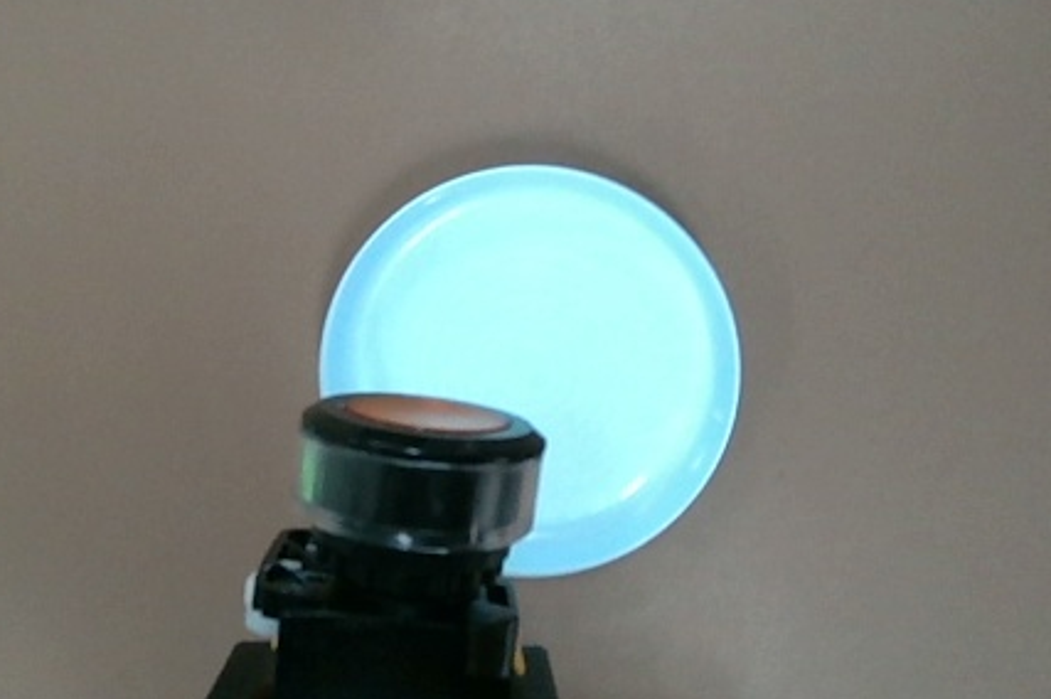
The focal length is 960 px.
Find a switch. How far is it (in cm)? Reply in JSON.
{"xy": [404, 582], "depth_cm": 13.5}
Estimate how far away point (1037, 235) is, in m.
0.411
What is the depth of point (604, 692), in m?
0.472
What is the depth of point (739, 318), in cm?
43.0
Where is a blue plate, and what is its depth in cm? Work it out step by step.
Position in the image: (532, 367)
Edges: (400, 213), (698, 495)
Apparent size = sqrt((698 - 400)^2 + (495 - 213)^2) = 410 px
True size: about 18.4 cm
Depth = focal length * true size / apparent size = 960 * 18.4 / 410 = 43.1 cm
